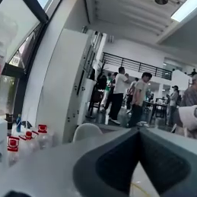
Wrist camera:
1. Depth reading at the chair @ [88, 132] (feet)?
approximately 3.7 ft
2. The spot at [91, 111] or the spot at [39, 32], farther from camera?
the spot at [91, 111]
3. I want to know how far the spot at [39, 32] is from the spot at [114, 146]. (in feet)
approximately 6.2 ft
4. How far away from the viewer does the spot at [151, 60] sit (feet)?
approximately 10.9 ft
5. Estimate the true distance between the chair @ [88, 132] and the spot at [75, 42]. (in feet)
approximately 3.8 ft
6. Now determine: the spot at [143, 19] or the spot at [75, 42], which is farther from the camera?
the spot at [143, 19]
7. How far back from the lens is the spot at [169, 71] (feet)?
approximately 10.6 ft
